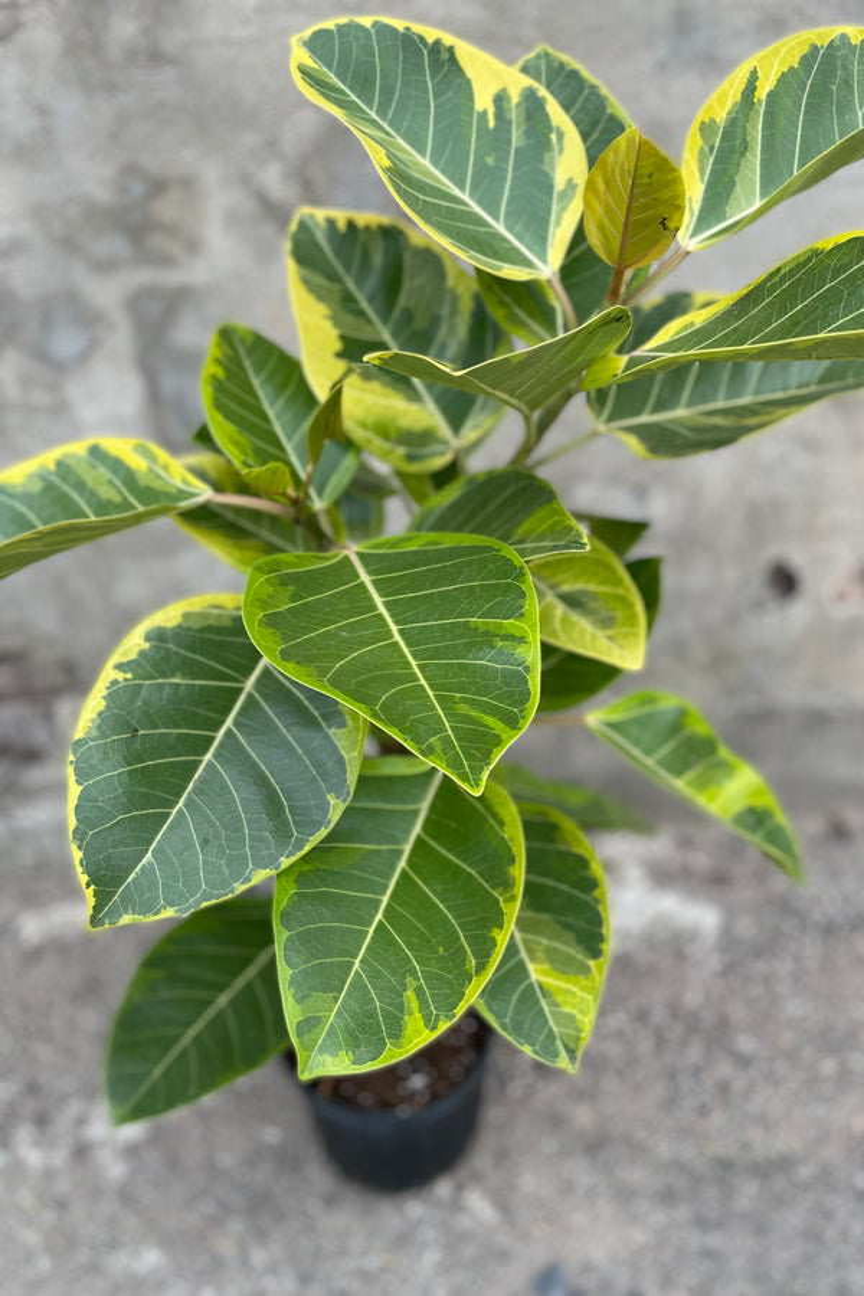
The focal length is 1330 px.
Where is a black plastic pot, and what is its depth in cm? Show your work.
Location: (401, 1135)
Opposite edges: (327, 1151), (475, 1118)
Size in the image = sqrt((475 - 327)^2 + (1151 - 1118)^2) = 152 px
Real size ≈ 12.1 cm
Depth = focal length * real size / size in the image = 1330 * 12.1 / 152 = 105.9 cm
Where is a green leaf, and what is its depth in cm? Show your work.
Location: (199, 768)
Opposite edges: (104, 926), (259, 655)
Size in the image = sqrt((259 - 104)^2 + (926 - 655)^2) = 312 px
Real size ≈ 15.8 cm
Depth = focal length * real size / size in the image = 1330 * 15.8 / 312 = 67.4 cm
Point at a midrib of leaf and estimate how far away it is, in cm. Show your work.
Location: (382, 909)
Opposite edges: (307, 1067), (439, 774)
Size in the image = sqrt((439 - 307)^2 + (1067 - 774)^2) = 321 px
Real size ≈ 18.5 cm
Depth = focal length * real size / size in the image = 1330 * 18.5 / 321 = 76.7 cm
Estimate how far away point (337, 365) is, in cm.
78.9
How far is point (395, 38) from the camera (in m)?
0.683
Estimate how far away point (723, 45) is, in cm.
100.7
